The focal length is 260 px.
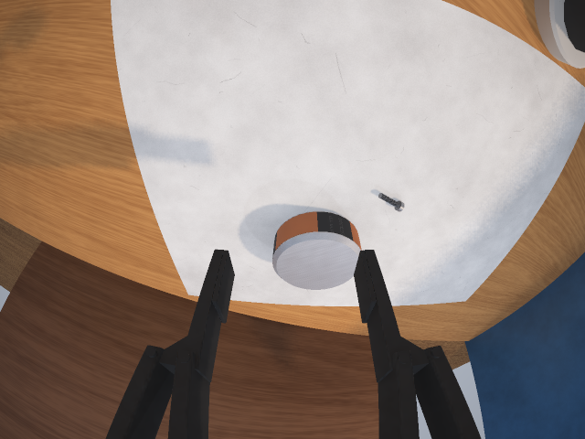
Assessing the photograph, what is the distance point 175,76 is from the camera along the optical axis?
0.502ft

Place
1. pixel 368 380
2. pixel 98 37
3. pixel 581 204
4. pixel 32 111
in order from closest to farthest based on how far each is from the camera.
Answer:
pixel 98 37 → pixel 32 111 → pixel 581 204 → pixel 368 380

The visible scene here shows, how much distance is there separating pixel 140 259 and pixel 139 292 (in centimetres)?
40.9

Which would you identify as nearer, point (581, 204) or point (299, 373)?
point (581, 204)

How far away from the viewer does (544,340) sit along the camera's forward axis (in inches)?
12.52

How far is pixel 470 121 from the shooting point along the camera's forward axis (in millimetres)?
165

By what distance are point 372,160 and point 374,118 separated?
0.119 feet

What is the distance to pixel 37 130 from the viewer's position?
16.7 centimetres

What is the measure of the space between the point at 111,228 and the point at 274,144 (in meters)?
0.23

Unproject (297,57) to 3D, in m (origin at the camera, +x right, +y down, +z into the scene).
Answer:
(0.003, -0.106, 0.146)

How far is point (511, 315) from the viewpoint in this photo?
0.43m

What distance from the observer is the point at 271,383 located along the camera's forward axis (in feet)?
1.92

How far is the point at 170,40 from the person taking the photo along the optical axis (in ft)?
0.44

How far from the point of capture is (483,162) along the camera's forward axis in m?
0.19

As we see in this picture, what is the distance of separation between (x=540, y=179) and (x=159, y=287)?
1.708 ft

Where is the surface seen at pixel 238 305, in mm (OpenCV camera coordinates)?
(-80, 126, 362)

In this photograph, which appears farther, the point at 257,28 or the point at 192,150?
the point at 192,150

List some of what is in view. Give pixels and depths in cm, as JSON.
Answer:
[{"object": "bolt", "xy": [391, 201], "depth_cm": 21.7}, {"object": "can", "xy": [316, 251], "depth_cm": 22.0}]
